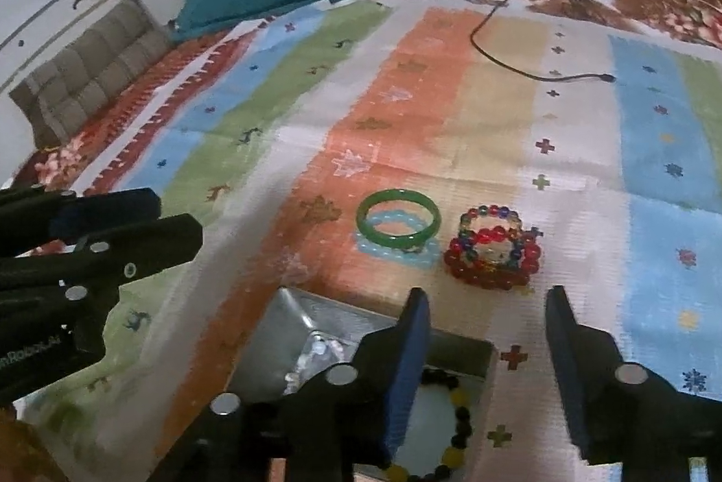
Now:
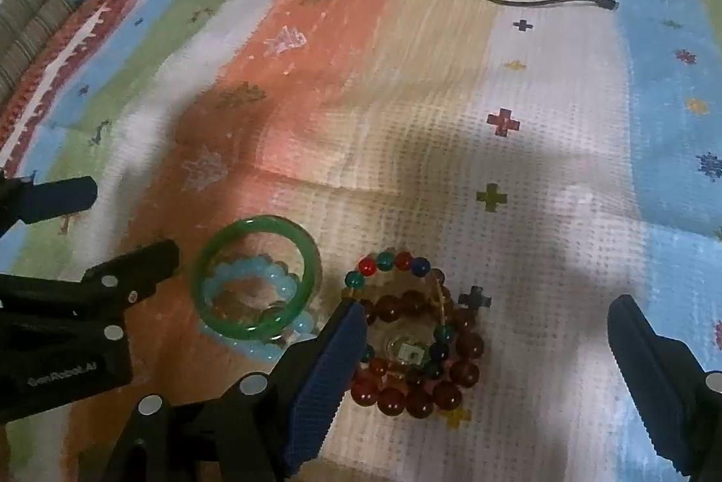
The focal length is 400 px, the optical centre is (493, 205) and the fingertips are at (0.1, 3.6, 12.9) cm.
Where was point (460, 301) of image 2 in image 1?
[526, 231]
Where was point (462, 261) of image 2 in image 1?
[525, 215]
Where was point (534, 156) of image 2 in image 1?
[564, 164]
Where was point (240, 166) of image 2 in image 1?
[378, 164]
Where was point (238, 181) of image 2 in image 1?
[378, 172]
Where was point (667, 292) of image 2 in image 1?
[645, 229]
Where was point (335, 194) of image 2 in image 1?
[447, 181]
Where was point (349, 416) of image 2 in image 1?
[460, 293]
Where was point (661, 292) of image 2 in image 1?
[641, 228]
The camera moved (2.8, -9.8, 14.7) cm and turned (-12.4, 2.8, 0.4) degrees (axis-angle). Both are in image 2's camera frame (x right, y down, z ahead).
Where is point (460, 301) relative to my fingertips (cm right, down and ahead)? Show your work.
Match in image 1: (526, 231)
Lens distortion: small
Without the rotation = (526, 231) rotated by (12.4, -2.8, -0.4) degrees = (506, 144)
Parallax in y = 144 - 301 = -157 px
Pixels from centre = 144 - 205 = -61 px
Depth = (focal length * move down - pixels from centre * move ahead) / parallax = (400 * (-9.8) - (-61) * 14.7) / (-157) = (-3920 - (-896.7)) / (-157) = -3023.3 / (-157) = 19.3 cm
Right of the camera = (x - centre x) * depth / focal length = (460 - 493) * 19.3 / 400 = -1.6 cm
Down from the camera = (y - centre y) * depth / focal length = (301 - 205) * 19.3 / 400 = 4.6 cm
From the fingertips = (right, down, depth) - fingertips = (-1.6, 4.6, 19.3) - (0.1, 3.6, 12.9) = (-1.7, 1.0, 6.4) cm
Is that point where the fingertips would close? no
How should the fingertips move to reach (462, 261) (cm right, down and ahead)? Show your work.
Match in image 1: (525, 215)
Lens distortion: small
Without the rotation = (525, 215) rotated by (12.4, -2.8, -0.4) degrees = (505, 127)
Parallax in y = 127 - 261 = -134 px
Pixels from centre = 127 - 205 = -78 px
Depth = (focal length * move down - pixels from centre * move ahead) / parallax = (400 * (-9.8) - (-78) * 14.7) / (-134) = (-3920 - (-1146.6)) / (-134) = -2773.4 / (-134) = 20.7 cm
Right of the camera = (x - centre x) * depth / focal length = (462 - 493) * 20.7 / 400 = -1.6 cm
Down from the camera = (y - centre y) * depth / focal length = (261 - 205) * 20.7 / 400 = 2.9 cm
From the fingertips = (right, down, depth) - fingertips = (-1.6, 2.9, 20.7) - (0.1, 3.6, 12.9) = (-1.7, -0.7, 7.8) cm
Is that point where the fingertips would close? no
